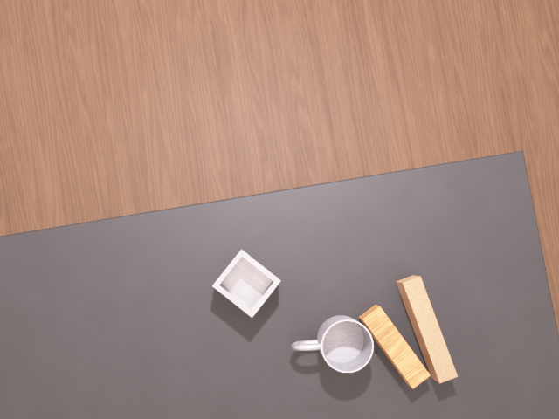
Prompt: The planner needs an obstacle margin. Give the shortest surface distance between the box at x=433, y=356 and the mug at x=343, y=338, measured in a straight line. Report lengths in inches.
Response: 3

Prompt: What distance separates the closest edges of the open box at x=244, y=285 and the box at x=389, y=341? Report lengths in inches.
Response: 6

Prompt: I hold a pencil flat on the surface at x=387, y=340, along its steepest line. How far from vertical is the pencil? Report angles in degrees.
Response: 90

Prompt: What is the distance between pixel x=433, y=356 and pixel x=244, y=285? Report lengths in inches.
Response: 12

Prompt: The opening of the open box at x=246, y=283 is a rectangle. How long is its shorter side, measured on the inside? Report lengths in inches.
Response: 2

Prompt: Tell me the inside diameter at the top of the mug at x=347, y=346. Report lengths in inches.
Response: 3

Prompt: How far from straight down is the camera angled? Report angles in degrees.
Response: 4

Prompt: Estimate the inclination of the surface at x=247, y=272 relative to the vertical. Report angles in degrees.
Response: 90

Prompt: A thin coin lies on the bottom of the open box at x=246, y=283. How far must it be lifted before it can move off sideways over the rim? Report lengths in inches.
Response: 2

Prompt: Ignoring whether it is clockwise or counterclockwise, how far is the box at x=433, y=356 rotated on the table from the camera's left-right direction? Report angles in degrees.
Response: 70

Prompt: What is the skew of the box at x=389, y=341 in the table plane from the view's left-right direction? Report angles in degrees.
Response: 54

